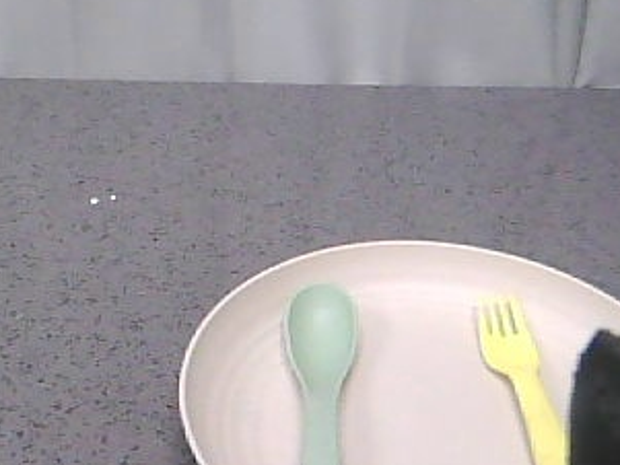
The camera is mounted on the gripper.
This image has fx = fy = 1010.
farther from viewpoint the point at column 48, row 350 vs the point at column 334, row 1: point at column 334, row 1
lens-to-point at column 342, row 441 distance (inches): 18
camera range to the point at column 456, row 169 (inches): 26
